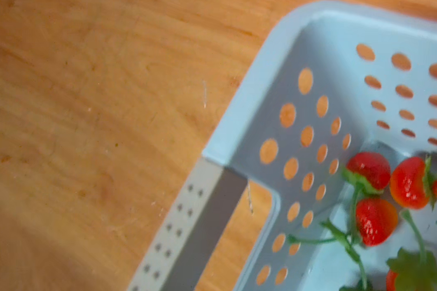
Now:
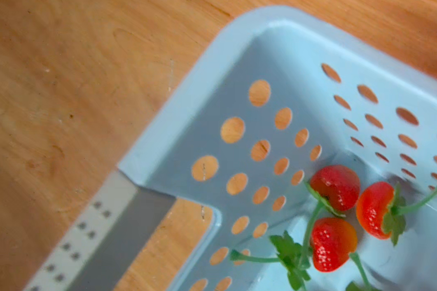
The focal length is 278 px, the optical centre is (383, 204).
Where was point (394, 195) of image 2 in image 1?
[427, 163]
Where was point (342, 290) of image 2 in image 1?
[395, 255]
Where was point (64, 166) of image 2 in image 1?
[115, 189]
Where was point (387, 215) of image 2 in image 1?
[424, 181]
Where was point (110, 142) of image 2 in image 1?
[155, 162]
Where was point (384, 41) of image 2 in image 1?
hidden
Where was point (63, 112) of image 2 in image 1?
[109, 143]
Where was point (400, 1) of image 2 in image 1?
out of view
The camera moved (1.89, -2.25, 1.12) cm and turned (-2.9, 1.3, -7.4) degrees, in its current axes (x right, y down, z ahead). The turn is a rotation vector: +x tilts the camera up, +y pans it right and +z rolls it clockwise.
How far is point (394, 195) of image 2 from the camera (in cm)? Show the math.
Match in image 1: (427, 163)
Lens distortion: small
Without the rotation = (427, 163) rotated by (2.9, -1.3, 7.4) degrees = (427, 154)
Parallax in y = 154 - 195 = -41 px
Pixels from centre = 154 - 204 = -50 px
Depth = (focal length * move down - pixels from centre * move ahead) / parallax = (278 * (-2.25) - (-50) * 1.12) / (-41) = (-625.5 - (-56)) / (-41) = -569.5 / (-41) = 13.9 cm
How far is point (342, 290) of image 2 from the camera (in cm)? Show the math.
Match in image 1: (395, 255)
Lens distortion: small, but non-square pixels can throw off triangulation
Depth ~ 14.6 cm
